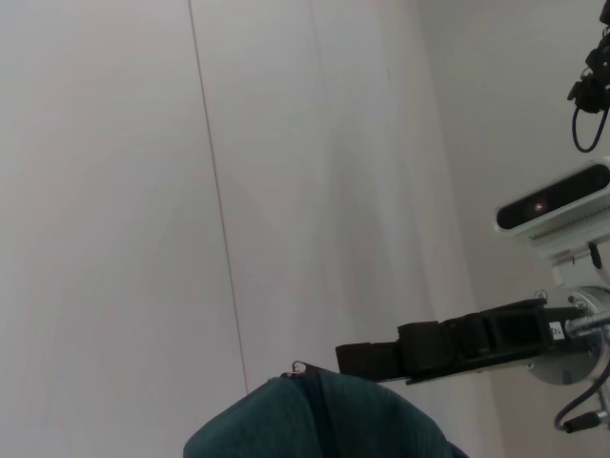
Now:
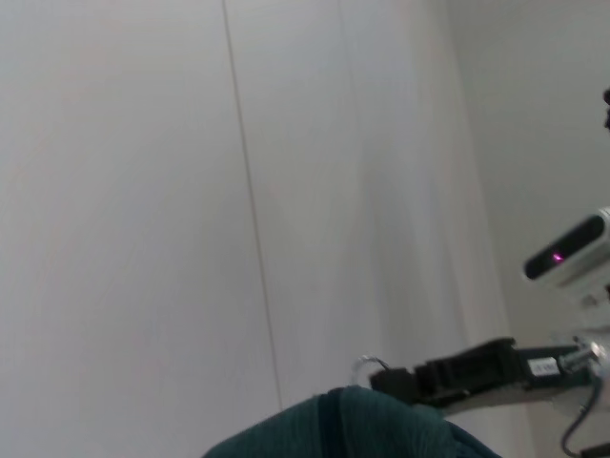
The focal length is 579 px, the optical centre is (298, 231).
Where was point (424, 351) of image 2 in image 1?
[391, 328]
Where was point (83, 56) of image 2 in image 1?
[23, 17]
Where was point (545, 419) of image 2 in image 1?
[508, 392]
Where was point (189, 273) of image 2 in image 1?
[145, 251]
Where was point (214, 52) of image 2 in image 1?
[170, 16]
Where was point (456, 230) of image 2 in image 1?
[421, 207]
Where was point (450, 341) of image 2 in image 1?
[416, 317]
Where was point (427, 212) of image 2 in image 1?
[393, 188]
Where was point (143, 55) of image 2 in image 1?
[91, 18]
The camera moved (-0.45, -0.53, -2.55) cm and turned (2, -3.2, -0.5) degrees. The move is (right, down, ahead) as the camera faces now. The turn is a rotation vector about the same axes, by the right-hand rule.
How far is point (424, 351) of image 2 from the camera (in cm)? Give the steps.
Match in image 1: (391, 328)
Lens distortion: small
With the camera's turn undone = (391, 328) rotated by (-2, 3.2, 0.5) degrees = (424, 351)
Parallax in x = 424 − 424 = 0 px, too small to triangulate
Depth by eye ≈ 106.5 cm
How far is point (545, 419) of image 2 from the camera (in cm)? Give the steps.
Match in image 1: (508, 392)
Lens distortion: small
With the camera's turn undone = (508, 392) rotated by (-2, 3.2, 0.5) degrees = (546, 420)
Parallax in x = 546 − 545 = 1 px, too small to triangulate
Depth by eye ≈ 153.0 cm
